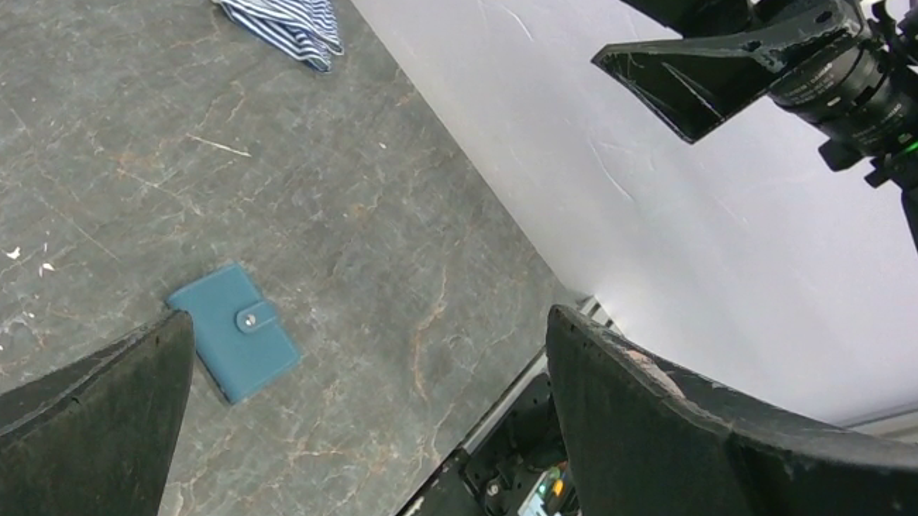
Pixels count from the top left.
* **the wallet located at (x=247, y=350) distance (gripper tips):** 38 cm
